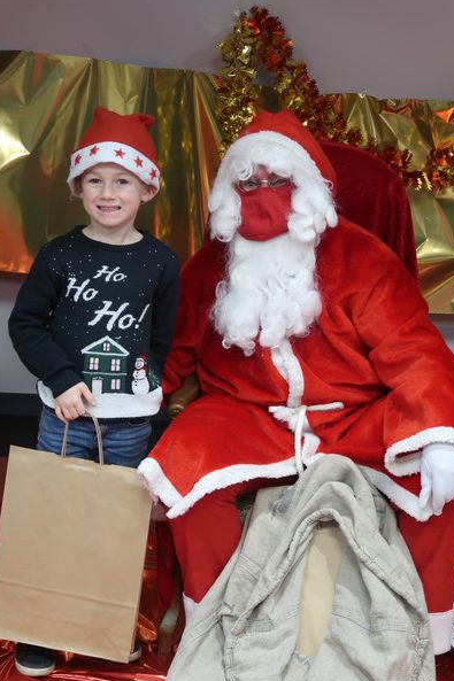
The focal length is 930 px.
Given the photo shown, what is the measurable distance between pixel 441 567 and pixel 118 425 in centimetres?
78

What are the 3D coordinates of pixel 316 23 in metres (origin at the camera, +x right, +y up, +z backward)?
(0.35, 1.23, -3.65)

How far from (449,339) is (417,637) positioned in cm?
236

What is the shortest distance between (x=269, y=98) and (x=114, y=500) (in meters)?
2.11

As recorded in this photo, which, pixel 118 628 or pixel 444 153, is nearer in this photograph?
pixel 118 628

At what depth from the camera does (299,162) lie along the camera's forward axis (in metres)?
2.21

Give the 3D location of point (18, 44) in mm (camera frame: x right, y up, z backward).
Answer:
(-796, 1134, -3578)

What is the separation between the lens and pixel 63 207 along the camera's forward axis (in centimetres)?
360

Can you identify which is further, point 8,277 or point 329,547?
point 8,277

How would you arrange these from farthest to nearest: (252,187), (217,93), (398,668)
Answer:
1. (217,93)
2. (252,187)
3. (398,668)

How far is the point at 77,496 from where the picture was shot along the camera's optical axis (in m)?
1.96

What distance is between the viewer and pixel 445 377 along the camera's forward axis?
2.07m

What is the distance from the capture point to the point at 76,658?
218 cm

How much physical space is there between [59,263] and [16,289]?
1.90 m

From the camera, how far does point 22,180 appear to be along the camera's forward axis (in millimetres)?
3566

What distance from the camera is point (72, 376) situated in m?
2.00

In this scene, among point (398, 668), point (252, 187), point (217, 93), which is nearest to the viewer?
point (398, 668)

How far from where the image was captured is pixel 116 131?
6.85 ft

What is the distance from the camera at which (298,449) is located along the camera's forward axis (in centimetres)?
213

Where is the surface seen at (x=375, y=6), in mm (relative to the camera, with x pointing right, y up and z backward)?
(576, 1300, -3656)

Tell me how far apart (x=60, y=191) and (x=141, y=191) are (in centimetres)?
155

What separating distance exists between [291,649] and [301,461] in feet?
1.44

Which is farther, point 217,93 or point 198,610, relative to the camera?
point 217,93
